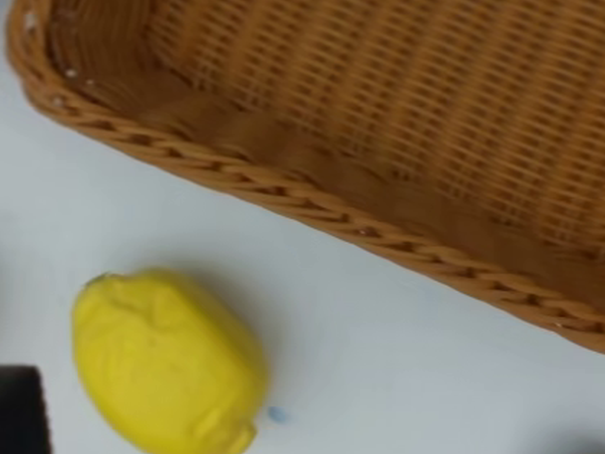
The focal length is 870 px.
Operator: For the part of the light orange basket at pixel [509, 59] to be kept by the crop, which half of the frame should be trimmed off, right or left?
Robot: left
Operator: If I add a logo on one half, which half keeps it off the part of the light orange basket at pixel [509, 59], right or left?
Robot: left
